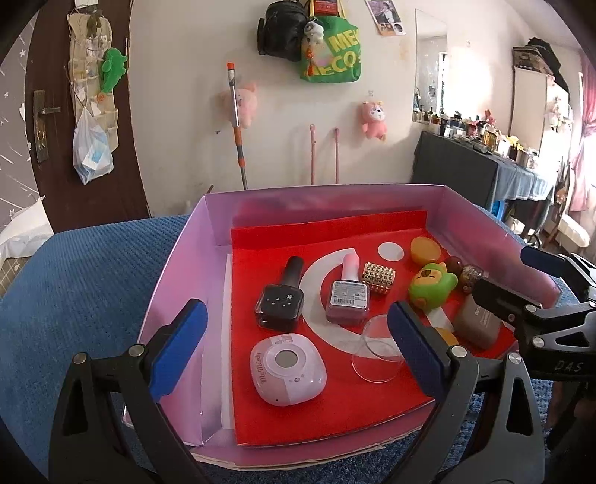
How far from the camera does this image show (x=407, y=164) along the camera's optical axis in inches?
54.84

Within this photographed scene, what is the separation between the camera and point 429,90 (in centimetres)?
112.5

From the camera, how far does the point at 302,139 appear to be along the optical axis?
3.950 feet

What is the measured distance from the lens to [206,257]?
0.696 ft

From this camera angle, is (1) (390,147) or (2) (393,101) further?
(1) (390,147)

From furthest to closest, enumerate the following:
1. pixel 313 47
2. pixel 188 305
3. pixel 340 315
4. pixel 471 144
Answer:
pixel 471 144 → pixel 313 47 → pixel 340 315 → pixel 188 305

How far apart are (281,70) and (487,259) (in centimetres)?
122.0

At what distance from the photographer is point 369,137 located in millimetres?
1182

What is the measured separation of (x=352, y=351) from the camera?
154 mm

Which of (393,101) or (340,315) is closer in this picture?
(340,315)

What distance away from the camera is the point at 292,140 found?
120.1 cm

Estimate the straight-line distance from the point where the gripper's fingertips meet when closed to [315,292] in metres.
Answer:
0.078

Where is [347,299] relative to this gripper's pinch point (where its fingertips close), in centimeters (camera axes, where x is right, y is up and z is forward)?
(4.1, -1.3, 4.2)

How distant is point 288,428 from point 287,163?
4.228 feet

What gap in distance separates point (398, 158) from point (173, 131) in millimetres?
1394

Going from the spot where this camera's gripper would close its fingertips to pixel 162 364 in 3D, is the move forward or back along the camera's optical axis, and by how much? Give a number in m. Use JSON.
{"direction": "back", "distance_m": 0.068}

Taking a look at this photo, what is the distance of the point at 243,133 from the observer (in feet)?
3.725

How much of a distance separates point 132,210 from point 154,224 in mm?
1037

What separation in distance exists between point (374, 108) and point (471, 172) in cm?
63.3

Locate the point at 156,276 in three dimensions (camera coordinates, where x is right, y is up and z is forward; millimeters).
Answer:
(-152, -43, 216)

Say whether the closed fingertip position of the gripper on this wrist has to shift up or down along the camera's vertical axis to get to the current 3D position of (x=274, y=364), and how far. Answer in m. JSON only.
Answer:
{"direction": "down", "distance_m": 0.041}

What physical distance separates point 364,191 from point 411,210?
0.077 meters

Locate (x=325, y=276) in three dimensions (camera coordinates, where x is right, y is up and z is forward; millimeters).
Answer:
(29, -38, 221)

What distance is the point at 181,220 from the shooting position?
316mm

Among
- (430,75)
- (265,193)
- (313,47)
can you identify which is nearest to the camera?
(265,193)

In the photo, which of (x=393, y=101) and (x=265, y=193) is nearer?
(x=265, y=193)

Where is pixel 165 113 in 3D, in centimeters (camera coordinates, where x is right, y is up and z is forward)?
(-71.4, 68.3, 97.9)
